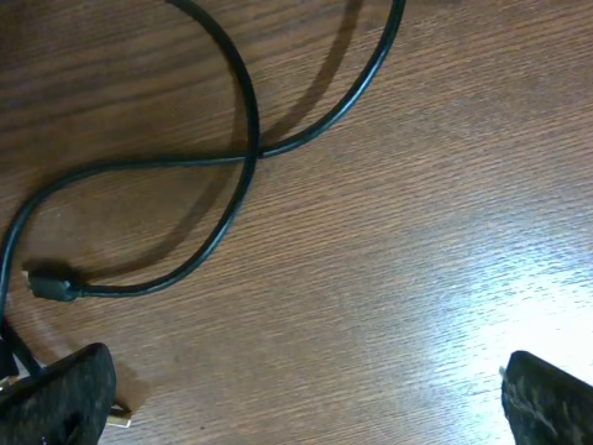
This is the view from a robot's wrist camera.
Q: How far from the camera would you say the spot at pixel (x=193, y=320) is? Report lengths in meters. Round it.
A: ~0.21 m.
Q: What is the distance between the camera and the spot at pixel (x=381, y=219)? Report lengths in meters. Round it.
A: ~0.20 m.
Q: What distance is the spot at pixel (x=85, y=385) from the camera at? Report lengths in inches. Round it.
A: ~3 in.
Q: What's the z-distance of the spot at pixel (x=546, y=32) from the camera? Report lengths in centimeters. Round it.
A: ~19 cm.
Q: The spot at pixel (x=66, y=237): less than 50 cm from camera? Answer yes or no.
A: Yes.
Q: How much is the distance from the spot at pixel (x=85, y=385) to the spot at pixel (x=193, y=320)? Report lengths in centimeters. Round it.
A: ~13 cm.
